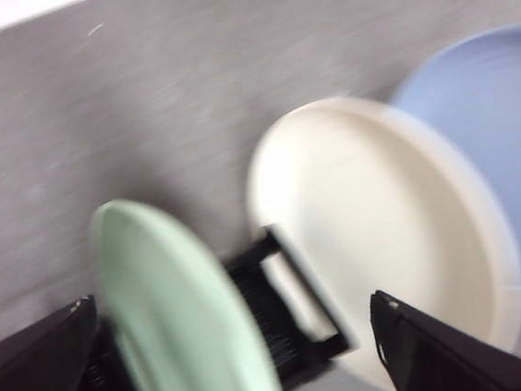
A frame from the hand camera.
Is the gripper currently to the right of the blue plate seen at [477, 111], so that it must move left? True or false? false
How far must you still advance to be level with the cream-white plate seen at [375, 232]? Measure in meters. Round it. That'd be 0.15 meters.
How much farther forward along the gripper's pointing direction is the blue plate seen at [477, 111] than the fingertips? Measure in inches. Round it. Close to 9 inches.
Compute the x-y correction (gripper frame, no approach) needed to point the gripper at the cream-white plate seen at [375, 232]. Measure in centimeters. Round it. Shift 10 centimeters right and 3 centimeters down.
